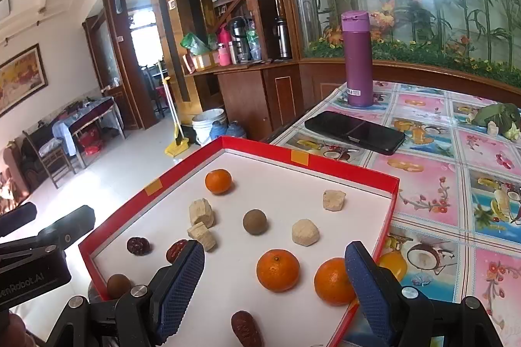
> To shove the patterned cloth near (470, 176) toward the middle of the image, which side of it do you press on, right or left? Return JSON.
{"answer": "right"}
> If the orange near (277, 267) is dragged toward the purple bottle near (356, 25), which side of the orange near (277, 267) leads, right or left? Return JSON.
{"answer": "right"}
> If the purple bottle near (356, 25) were stacked directly on top of the orange near (277, 267), which way would the purple bottle near (356, 25) have to shift sideways in the image: left or right? Return JSON.
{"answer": "left"}
